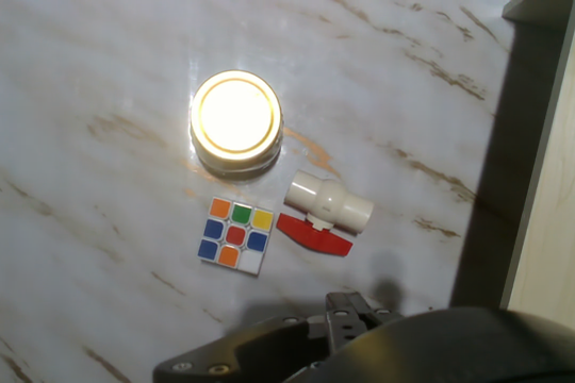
Quick check: width of the colour cube? I need it in inches. Round it. Answer in a sentence. A grasp on the colour cube requires a jaw opening of about 2 inches.
For my lab report, what is the width of the gold-lidded jar? I need it in inches. Round it. Answer in a sentence. The width across the gold-lidded jar works out to 3 inches.
Roughly how far is the gold-lidded jar near (237, 120) from the colour cube near (237, 228) in the actual scene? I need it in inches. Round it. Answer in a sentence. Between the gold-lidded jar near (237, 120) and the colour cube near (237, 228), the distance is 4 inches.
Looking at this photo, what's the depth of the colour cube? I need it in inches. Round it. Answer in a sentence. The camera's distance to the colour cube comes out to 16 inches.
